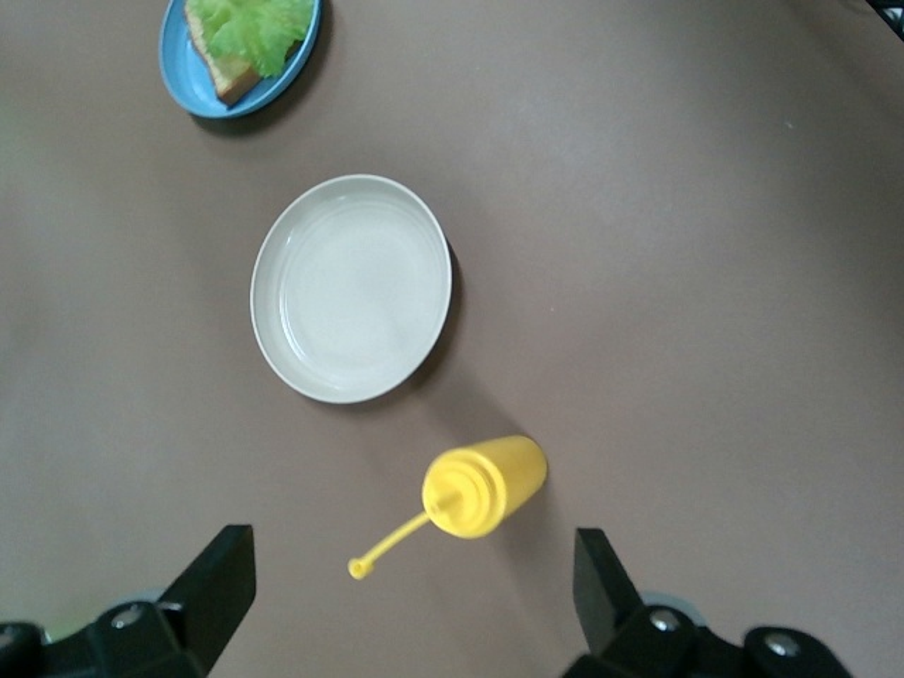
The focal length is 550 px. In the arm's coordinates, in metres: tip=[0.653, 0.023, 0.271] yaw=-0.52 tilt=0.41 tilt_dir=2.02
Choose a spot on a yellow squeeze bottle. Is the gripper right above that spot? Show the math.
Yellow squeeze bottle: pixel (478, 483)
Going straight down, the gripper lands at: (559, 454)
Offset right in the image ≈ -0.020 m
Offset up in the image ≈ -0.001 m
Image right, in the arm's axes = (cos(yaw), sin(yaw)) = (cos(-0.52), sin(-0.52)) = (0.868, -0.497)
Image up, in the arm's axes = (-sin(yaw), cos(yaw)) = (0.497, 0.868)
Move = offset right * image right + offset up * image up = -0.020 * (0.868, -0.497) + (-0.001) * (0.497, 0.868) = (-0.018, 0.009) m
Goal = tip + move = (0.653, 0.023) + (-0.018, 0.009) = (0.635, 0.032) m
Distance to move = sqrt((-0.018)^2 + 0.009^2) = 0.02012 m
Lined up (within 0.02 m)? 0.02012 >= 0.02, so no
